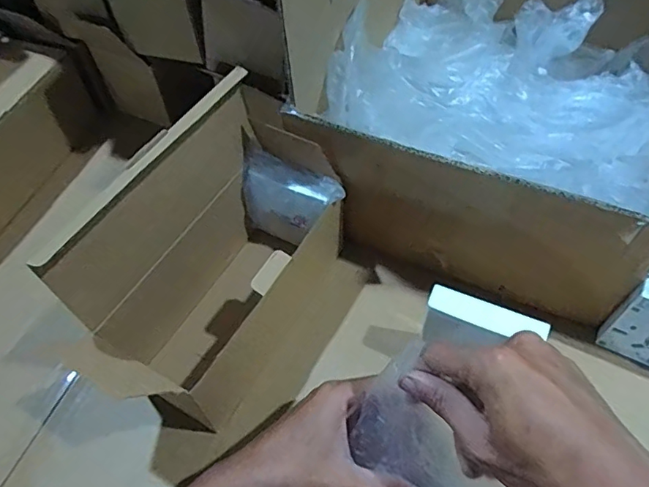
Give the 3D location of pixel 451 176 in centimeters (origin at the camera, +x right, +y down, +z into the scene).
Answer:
(9.7, -5.1, 39.2)

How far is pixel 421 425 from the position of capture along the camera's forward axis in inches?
13.00

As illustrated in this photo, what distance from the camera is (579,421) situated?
0.251m

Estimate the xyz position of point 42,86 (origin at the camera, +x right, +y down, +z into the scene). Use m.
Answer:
(-0.301, -0.168, 0.541)

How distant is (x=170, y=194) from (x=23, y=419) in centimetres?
23.4

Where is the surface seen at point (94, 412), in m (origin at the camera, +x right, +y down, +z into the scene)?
(-0.193, 0.142, 0.429)

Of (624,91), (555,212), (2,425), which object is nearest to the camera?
(555,212)

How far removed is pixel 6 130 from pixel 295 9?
34.2 cm

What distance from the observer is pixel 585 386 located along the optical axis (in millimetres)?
272

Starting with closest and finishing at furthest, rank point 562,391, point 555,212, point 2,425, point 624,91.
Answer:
point 562,391 < point 555,212 < point 2,425 < point 624,91

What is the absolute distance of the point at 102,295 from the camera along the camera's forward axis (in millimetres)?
366

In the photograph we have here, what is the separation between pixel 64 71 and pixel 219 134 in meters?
0.270

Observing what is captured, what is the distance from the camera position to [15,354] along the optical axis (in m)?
0.463

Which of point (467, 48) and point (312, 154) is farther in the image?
point (467, 48)

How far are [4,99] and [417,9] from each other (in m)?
0.439

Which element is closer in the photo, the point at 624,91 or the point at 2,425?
the point at 2,425

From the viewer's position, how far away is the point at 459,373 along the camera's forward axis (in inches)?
11.23

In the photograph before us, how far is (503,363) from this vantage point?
266 mm

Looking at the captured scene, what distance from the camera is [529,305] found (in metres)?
0.471

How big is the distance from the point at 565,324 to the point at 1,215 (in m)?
0.570

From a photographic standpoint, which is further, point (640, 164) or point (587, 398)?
point (640, 164)

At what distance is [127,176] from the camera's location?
1.081 ft
